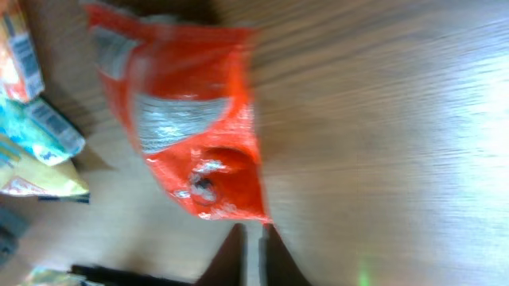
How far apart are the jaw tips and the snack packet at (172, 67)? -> 84 mm
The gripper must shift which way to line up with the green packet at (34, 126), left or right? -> left
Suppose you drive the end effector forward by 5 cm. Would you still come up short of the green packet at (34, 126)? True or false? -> true
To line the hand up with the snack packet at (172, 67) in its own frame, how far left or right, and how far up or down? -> 38 mm to the left and 53 mm up
